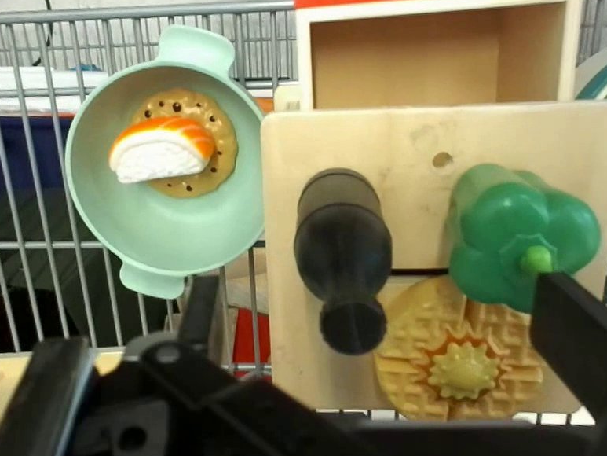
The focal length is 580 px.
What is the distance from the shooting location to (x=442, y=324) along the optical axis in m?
0.25

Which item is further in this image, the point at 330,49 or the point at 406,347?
the point at 330,49

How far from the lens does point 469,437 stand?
3.67 inches

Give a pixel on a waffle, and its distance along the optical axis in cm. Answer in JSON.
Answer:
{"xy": [457, 360], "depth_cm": 24.5}

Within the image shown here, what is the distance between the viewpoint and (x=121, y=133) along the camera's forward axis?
31.8cm

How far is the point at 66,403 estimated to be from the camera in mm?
94

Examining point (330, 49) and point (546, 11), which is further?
point (330, 49)

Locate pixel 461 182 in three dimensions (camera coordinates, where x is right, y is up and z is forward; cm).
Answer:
(6.4, 1.8, 23.8)

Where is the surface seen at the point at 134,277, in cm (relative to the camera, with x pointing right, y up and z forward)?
(-9.9, -2.9, 33.3)

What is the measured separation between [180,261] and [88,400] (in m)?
0.24

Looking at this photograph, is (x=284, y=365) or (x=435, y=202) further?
(x=284, y=365)

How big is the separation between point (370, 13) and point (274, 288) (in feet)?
0.41

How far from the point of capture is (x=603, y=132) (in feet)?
0.78

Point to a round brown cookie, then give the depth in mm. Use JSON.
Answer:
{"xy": [199, 176], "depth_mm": 342}

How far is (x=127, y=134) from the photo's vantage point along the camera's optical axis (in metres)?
0.31

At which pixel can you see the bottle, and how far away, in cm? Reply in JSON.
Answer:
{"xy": [345, 243], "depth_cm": 18.2}

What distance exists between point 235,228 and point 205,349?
8.79 inches

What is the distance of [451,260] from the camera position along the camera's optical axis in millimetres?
213

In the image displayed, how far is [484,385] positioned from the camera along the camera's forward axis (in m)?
0.25

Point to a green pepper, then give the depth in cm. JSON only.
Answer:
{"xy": [520, 235], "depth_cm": 19.4}

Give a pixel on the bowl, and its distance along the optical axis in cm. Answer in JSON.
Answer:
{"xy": [159, 235], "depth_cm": 34.8}

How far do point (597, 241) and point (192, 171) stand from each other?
20.0cm
